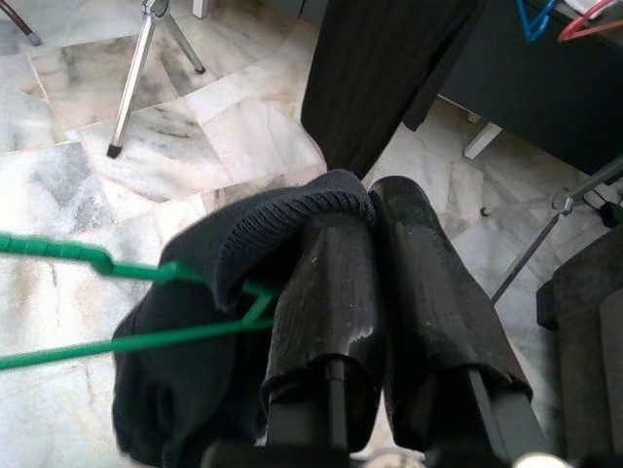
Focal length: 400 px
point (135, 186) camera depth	39.3 inches
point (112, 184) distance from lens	38.6 inches
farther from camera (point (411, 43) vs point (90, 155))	Point (90, 155)
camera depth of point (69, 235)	34.9 inches
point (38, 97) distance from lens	41.3 inches
